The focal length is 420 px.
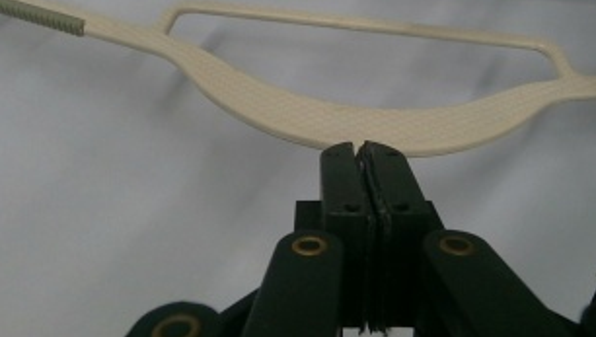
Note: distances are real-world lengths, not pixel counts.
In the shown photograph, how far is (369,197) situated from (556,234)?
11.5 cm

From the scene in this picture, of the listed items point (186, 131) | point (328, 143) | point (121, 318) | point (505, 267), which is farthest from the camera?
point (186, 131)

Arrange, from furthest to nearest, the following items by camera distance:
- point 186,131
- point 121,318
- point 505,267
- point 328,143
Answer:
point 186,131 > point 121,318 > point 328,143 > point 505,267

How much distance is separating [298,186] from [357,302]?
88mm

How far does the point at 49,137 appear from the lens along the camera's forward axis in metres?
0.176

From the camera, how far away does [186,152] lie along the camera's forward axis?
0.173m

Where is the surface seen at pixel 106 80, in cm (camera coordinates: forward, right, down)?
(18.3, -8.2, -3.8)

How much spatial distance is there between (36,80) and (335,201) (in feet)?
0.537

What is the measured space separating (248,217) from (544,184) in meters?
0.119

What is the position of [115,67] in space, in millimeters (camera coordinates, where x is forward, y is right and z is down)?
(185, -79, -44)

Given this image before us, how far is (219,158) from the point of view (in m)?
0.172

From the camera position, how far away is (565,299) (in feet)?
0.502

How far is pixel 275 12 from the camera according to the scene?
19.2 centimetres

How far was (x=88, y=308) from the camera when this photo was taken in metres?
0.156

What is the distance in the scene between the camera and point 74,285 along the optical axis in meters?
0.159

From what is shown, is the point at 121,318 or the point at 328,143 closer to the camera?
the point at 328,143

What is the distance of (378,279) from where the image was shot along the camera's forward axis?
0.081 metres

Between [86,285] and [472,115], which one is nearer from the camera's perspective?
[472,115]

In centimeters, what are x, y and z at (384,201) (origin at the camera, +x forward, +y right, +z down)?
(7.9, 1.6, 0.6)

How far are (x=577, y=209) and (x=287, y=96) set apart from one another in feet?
0.428

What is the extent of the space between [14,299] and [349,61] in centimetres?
15.9

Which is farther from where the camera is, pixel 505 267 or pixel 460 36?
pixel 460 36

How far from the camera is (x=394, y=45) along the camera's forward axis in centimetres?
18.6
